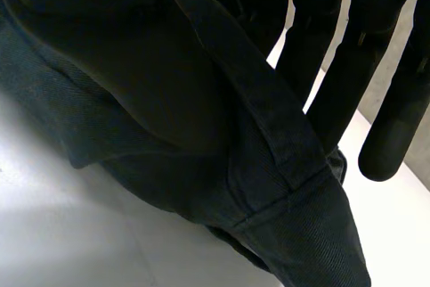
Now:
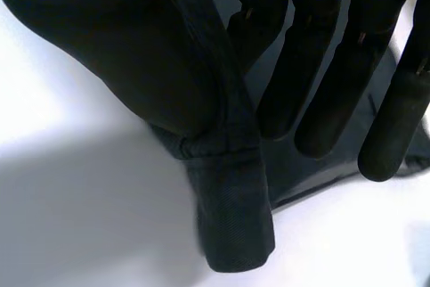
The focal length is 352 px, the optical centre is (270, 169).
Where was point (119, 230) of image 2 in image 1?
out of view
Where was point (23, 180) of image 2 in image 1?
out of view
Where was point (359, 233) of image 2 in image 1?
out of view
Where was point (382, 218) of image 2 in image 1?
out of view
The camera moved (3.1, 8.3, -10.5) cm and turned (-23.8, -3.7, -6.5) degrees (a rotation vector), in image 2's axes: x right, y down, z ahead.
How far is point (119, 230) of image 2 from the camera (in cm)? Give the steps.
In image 1: out of view, so can't triangulate
Depth by eye ~ 17.5 cm
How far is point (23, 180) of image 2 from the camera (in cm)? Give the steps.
In image 1: out of view, so can't triangulate
Depth by eye ~ 15.6 cm
